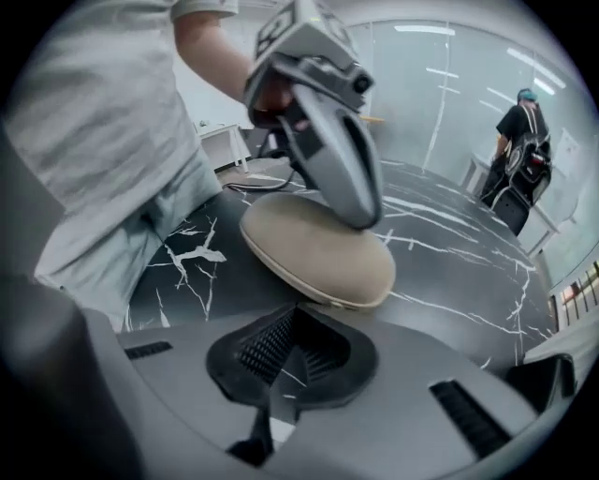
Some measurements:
I wonder if point (x=323, y=185) is further away from the camera than point (x=296, y=208). Answer in JSON.
Answer: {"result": false}
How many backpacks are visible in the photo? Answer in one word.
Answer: One
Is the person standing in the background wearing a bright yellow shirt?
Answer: No, the person in the background is wearing a black shirt.
How long would a straight line from point (x=355, y=159) to point (x=261, y=223) be? Use inches. Roughly is fine. Answer in JSON.
Answer: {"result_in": 3}
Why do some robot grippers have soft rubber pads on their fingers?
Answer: Soft rubber pads add grip and help the robot hold things without damaging them.
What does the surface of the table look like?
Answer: It is black with white marble-like veins.
